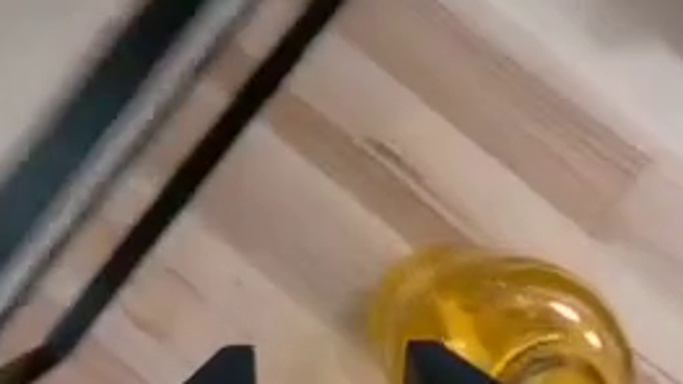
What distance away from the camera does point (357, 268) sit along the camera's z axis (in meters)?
0.32

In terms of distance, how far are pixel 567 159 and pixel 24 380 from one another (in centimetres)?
22.0

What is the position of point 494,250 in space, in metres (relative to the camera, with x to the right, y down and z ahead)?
(0.057, 0.022, 0.324)

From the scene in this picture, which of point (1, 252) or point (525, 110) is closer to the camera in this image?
point (1, 252)

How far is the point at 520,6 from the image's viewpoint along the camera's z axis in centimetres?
32.6

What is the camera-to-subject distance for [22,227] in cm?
13.4

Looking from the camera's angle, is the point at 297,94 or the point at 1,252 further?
the point at 297,94

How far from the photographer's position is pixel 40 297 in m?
0.31

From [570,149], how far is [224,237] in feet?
0.44

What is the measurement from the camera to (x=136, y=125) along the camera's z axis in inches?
5.52

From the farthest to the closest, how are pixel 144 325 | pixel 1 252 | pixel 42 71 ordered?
pixel 144 325
pixel 42 71
pixel 1 252

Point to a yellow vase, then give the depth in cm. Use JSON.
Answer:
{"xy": [510, 343], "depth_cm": 22.5}

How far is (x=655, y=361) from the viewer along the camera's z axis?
328 mm

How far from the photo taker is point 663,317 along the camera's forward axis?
32.9 centimetres

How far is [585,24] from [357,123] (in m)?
0.09

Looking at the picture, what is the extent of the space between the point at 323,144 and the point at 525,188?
78mm

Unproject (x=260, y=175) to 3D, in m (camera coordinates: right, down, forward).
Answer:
(-0.031, -0.006, 0.317)

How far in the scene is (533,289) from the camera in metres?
0.24
